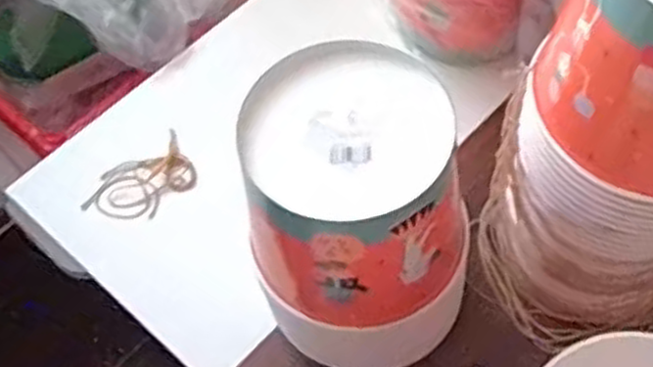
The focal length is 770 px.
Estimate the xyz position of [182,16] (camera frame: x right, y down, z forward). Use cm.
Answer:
(-14.4, -16.9, 81.1)

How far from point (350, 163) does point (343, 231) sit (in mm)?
45

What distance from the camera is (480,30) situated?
0.732 meters

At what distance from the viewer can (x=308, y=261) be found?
1.583 feet

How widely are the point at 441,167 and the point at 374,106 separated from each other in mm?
64

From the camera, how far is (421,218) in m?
0.455

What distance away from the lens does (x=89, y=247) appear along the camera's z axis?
27.90 inches

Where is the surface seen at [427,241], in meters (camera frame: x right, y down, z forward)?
(0.064, 0.036, 0.477)

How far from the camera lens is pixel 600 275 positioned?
0.563 meters

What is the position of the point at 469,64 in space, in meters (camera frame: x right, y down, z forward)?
(0.148, -0.122, 0.787)

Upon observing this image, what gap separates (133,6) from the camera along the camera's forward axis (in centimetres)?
79.4

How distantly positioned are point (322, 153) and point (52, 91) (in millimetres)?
632

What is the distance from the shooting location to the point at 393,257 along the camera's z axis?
0.469 metres

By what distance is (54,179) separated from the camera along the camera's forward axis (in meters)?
0.723

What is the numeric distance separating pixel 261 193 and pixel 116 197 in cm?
30.2

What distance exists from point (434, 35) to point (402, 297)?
0.338 m

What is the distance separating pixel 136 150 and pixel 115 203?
5.4 cm

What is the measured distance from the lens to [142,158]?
733 millimetres
